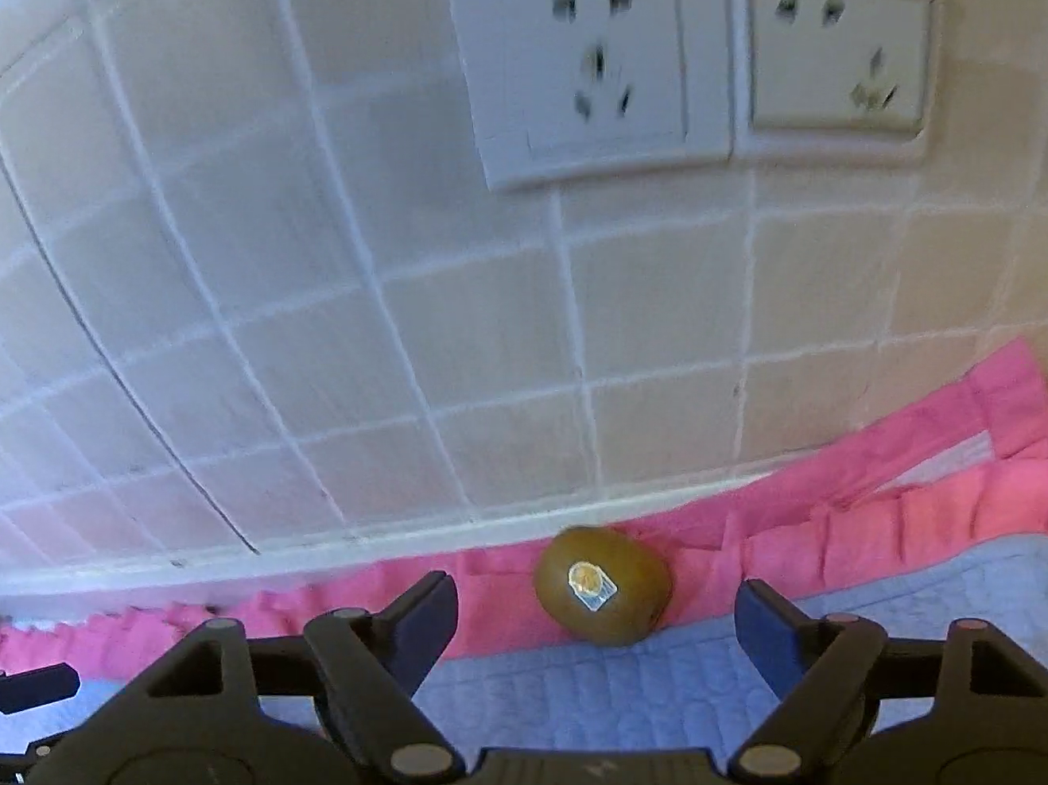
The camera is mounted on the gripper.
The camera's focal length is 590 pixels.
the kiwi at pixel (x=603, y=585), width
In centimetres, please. ~6.5 centimetres
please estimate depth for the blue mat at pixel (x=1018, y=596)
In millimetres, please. ~255 millimetres
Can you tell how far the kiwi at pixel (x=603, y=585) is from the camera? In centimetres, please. ~26.8 centimetres
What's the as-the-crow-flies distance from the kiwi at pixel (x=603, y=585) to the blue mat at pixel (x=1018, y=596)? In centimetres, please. ~22.6 centimetres
